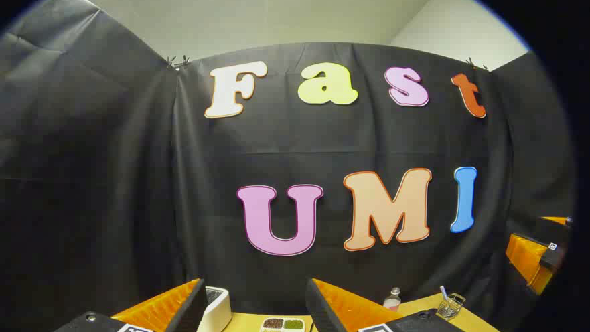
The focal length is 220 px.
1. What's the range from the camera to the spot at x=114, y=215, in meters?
0.436
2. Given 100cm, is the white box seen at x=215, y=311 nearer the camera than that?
Yes
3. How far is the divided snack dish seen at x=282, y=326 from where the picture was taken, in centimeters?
55.6
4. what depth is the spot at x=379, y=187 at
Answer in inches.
28.2
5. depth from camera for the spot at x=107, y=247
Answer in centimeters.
37.6
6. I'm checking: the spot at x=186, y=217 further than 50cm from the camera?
Yes
